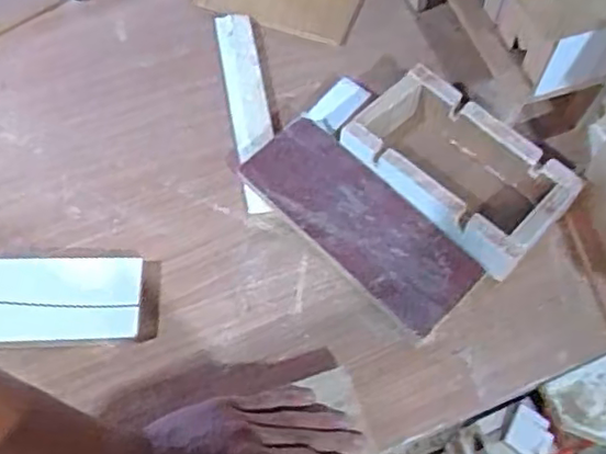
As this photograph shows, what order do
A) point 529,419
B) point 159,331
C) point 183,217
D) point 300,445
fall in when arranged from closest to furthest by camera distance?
point 300,445 → point 159,331 → point 183,217 → point 529,419

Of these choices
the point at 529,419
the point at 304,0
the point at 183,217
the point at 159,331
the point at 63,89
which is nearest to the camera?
the point at 159,331

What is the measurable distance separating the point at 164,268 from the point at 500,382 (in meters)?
0.326

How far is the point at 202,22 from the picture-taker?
77.0 cm

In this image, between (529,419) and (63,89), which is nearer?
(63,89)

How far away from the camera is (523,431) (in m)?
1.095

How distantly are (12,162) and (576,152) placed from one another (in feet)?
1.939

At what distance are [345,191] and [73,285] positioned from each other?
0.261 meters

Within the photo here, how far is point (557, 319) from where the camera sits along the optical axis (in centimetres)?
59.9

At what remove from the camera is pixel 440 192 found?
60.1 centimetres

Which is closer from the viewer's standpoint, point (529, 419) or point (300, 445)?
point (300, 445)

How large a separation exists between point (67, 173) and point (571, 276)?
0.507 meters

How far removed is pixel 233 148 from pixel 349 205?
14.4 centimetres

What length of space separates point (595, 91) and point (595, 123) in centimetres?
4.3

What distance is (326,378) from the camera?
0.542 metres

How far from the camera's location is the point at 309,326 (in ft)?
1.958

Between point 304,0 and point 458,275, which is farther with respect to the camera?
point 304,0

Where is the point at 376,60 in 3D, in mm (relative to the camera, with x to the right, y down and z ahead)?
(84, -189, 761)

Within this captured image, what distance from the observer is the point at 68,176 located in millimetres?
676

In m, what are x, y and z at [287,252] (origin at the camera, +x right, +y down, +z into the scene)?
(-0.015, 0.025, 0.635)

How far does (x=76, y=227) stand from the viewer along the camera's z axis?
2.125 feet

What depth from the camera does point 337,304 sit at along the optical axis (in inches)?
23.66

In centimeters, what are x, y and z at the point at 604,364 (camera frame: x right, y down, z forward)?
(27.0, 12.4, 57.4)
